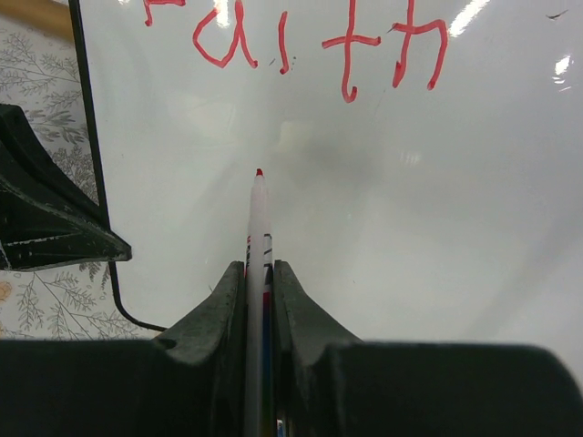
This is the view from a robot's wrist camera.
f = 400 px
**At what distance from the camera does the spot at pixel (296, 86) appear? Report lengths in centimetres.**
20.0 cm.

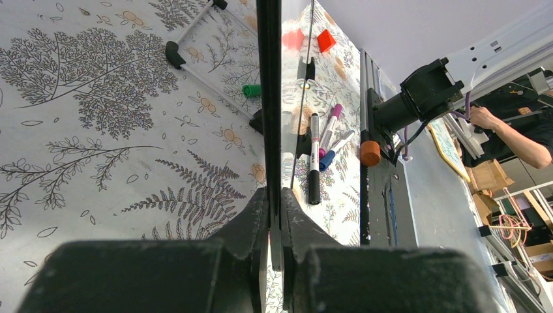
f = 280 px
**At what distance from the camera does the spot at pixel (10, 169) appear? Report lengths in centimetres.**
13.8 cm.

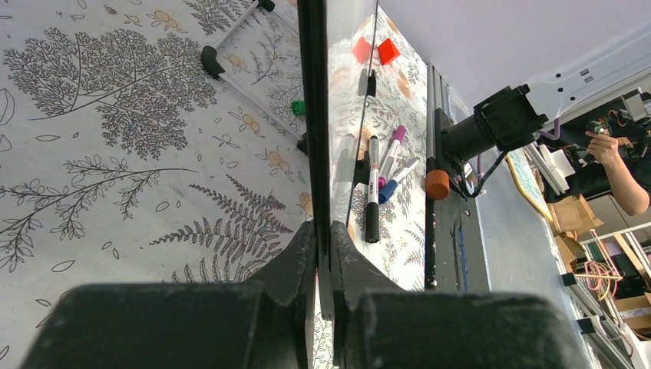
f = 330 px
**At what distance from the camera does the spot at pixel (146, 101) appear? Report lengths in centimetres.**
20.1 cm.

